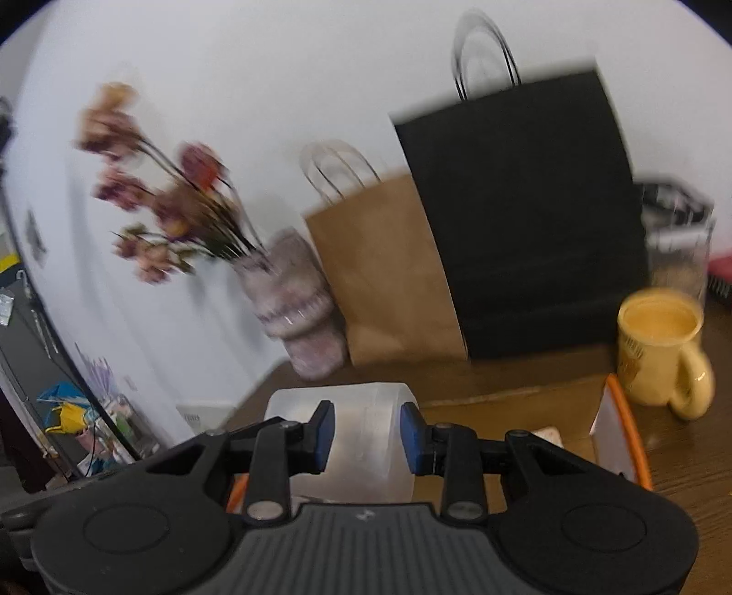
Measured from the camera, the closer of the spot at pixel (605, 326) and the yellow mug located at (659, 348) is the yellow mug located at (659, 348).
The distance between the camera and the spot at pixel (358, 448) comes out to 13 centimeters.
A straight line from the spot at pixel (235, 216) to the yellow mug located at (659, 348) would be 60 centimeters long.
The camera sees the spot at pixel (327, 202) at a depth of 53 centimeters.
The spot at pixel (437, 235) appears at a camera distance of 39 centimeters.
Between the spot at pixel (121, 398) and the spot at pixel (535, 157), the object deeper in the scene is the spot at pixel (121, 398).
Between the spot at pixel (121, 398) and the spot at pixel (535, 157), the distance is 198 centimeters.
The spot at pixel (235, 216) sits 51 centimeters from the camera.
